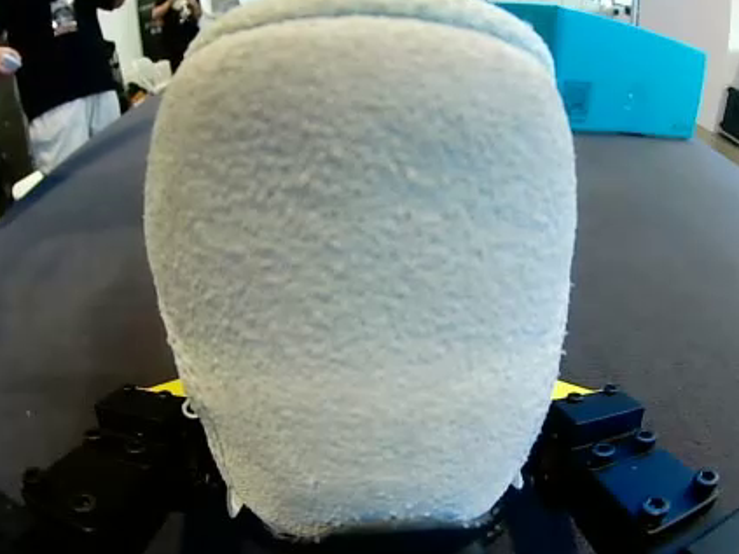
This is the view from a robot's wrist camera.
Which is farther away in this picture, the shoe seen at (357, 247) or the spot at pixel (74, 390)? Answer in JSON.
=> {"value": "spot at pixel (74, 390)"}
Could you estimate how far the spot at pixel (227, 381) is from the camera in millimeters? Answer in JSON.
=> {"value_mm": 56}
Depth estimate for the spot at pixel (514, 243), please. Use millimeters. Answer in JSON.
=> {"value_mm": 49}
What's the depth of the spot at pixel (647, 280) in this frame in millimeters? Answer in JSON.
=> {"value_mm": 166}
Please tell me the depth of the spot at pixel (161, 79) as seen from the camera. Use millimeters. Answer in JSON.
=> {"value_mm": 3270}
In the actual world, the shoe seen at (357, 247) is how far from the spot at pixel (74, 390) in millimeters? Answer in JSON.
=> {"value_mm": 167}
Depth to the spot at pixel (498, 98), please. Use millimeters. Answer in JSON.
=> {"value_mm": 43}
